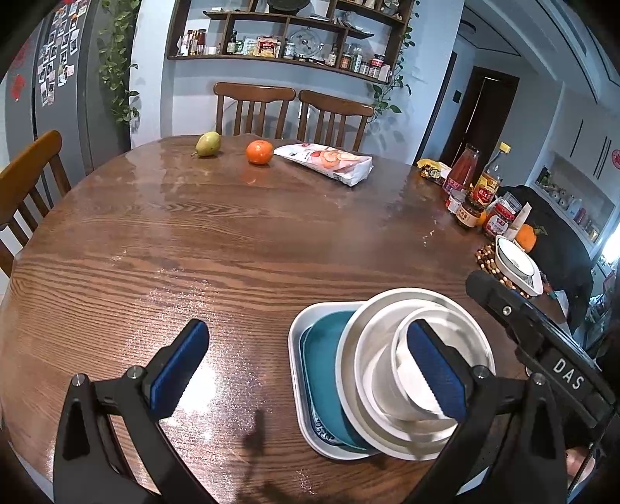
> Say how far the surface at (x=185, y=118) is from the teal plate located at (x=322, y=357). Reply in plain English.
About 152.1 centimeters.
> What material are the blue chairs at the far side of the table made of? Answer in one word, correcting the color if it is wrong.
Brown
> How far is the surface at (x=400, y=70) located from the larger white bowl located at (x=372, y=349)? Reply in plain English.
I'd say 145.4 centimeters.
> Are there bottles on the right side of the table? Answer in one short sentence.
Yes, there are bottles on the right side of the table.
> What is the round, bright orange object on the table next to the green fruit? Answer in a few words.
An orange fruit
